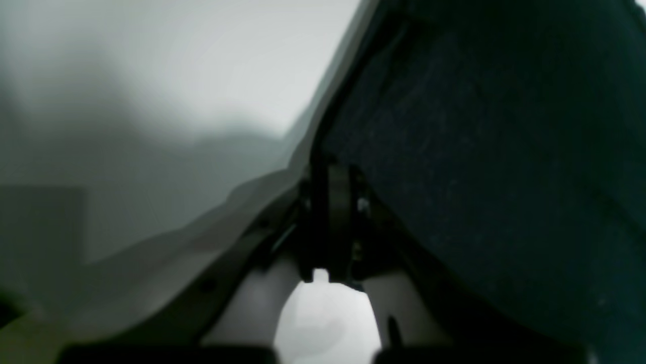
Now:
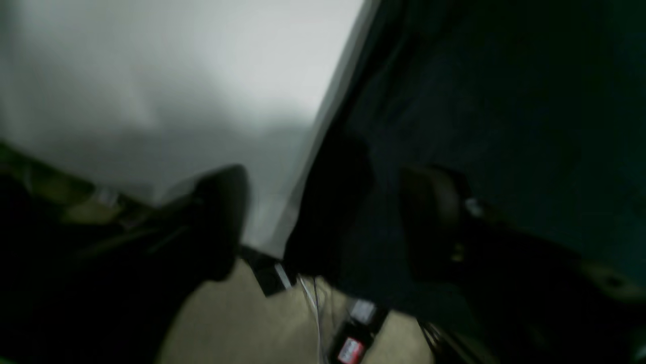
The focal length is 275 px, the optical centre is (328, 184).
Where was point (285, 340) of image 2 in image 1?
out of view
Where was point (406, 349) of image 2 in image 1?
out of view
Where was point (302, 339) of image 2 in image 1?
out of view
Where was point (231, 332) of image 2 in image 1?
out of view
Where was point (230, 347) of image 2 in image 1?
out of view
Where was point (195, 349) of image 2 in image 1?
out of view
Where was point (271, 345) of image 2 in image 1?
out of view
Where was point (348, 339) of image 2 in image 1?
out of view
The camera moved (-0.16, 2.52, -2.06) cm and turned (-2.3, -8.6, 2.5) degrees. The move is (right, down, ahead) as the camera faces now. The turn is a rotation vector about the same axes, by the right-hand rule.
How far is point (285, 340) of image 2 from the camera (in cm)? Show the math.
In image 1: out of view, so can't triangulate
Estimated depth ≈ 88.6 cm
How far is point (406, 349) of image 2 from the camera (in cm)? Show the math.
In image 1: out of view, so can't triangulate
Estimated depth ≈ 97.6 cm
